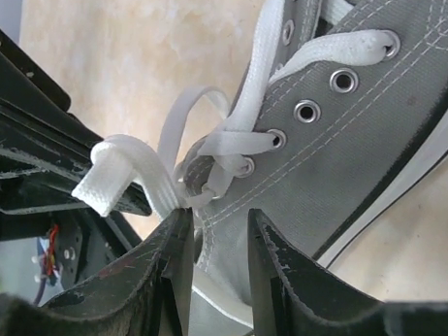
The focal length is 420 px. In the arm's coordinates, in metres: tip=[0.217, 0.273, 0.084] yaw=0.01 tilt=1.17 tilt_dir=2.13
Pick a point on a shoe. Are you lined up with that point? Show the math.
Shoe: pixel (404, 15)
Where the gripper would land if it went straight down: (339, 208)
Offset right in the picture ~ 0.057 m
Offset up in the picture ~ 0.062 m
Picture right, in the arm's axes = (cos(yaw), sin(yaw)) = (cos(0.01), sin(0.01)) = (1.000, 0.010)
Picture up, in the arm's axes = (-sin(yaw), cos(yaw)) = (-0.010, 1.000)
Move = offset right * picture right + offset up * picture up = 0.057 * (1.000, 0.010) + 0.062 * (-0.010, 1.000) = (0.056, 0.063) m
Target = tip + move = (0.217, 0.273) + (0.056, 0.063) = (0.273, 0.336) m
Length of the move = sqrt(0.056**2 + 0.063**2) = 0.084 m
Lined up (within 0.02 m)? 0.084 >= 0.02, so no
